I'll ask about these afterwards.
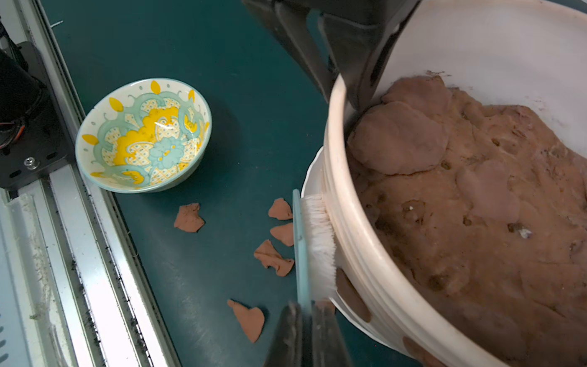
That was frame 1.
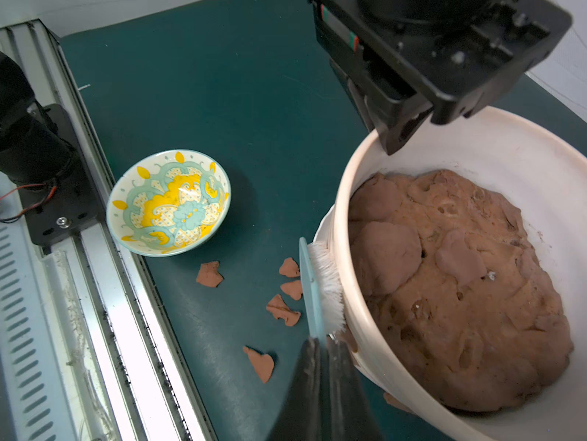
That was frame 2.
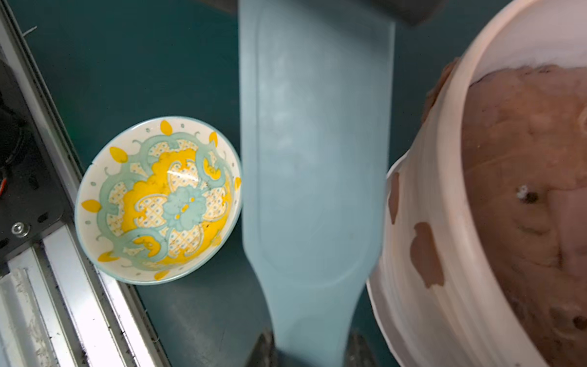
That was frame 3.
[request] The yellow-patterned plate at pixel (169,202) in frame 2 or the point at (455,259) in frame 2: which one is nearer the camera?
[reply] The point at (455,259) in frame 2
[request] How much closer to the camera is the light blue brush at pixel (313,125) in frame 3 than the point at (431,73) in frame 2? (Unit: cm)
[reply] 2.4 cm
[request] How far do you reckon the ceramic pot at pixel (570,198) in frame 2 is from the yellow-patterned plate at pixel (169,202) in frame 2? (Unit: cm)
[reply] 41.7 cm
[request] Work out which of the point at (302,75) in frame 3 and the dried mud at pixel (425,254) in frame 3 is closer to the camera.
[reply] The point at (302,75) in frame 3
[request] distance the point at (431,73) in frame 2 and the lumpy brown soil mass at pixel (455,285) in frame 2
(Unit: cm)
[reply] 15.8 cm
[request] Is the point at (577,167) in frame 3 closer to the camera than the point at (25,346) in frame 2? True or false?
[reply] True
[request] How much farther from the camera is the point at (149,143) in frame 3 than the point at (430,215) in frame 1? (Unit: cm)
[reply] 10.6 cm
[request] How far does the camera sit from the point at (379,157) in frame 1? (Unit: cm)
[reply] 19.1 cm
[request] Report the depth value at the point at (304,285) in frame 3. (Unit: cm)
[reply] 7.6 cm
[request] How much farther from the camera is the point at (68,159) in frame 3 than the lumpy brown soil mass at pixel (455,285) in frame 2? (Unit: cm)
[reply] 14.3 cm
